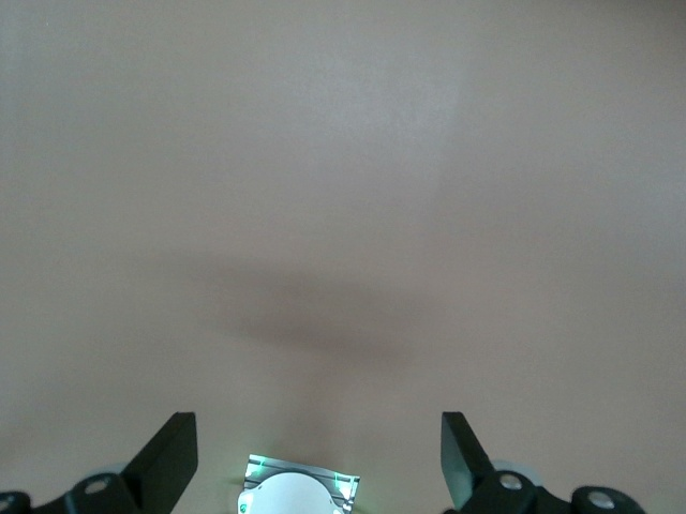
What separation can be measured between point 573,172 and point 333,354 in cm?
45.4

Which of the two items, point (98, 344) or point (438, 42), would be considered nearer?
point (438, 42)

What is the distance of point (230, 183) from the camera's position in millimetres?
608

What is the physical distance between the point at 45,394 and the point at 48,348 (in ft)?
0.28

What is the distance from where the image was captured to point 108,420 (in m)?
0.69

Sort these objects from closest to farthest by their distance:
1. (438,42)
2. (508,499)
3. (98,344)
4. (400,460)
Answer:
(508,499) → (438,42) → (98,344) → (400,460)

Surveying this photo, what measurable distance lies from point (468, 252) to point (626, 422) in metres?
0.41

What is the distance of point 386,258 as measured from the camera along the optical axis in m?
0.63

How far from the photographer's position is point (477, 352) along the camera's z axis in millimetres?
664

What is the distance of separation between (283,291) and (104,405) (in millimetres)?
365

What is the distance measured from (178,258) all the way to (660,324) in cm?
76.3

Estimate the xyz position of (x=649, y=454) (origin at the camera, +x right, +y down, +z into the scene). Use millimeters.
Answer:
(516, 329, 703)

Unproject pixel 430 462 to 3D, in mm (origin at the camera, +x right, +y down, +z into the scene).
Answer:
(144, 343, 707)

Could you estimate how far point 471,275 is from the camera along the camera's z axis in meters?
0.64

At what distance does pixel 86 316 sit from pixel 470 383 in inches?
24.59

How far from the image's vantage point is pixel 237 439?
27.55 inches

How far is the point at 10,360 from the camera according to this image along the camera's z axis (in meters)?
0.67

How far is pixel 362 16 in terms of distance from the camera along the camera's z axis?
55.9cm

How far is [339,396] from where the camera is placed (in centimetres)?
68.1

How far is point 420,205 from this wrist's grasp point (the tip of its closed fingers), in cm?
48.8

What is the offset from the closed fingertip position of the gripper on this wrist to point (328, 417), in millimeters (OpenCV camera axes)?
(-19, 197, 525)

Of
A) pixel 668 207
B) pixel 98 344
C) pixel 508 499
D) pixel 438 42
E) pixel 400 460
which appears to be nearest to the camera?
pixel 508 499

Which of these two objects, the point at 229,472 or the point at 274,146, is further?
the point at 229,472

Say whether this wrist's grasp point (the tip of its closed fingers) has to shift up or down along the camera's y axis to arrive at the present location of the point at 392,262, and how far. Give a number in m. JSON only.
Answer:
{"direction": "up", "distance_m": 0.060}

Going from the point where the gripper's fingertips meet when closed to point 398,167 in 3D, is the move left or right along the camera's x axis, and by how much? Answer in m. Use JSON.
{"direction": "right", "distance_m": 0.085}

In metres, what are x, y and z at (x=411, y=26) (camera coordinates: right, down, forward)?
(0.088, -0.321, 0.562)

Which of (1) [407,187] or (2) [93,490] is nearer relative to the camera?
(2) [93,490]
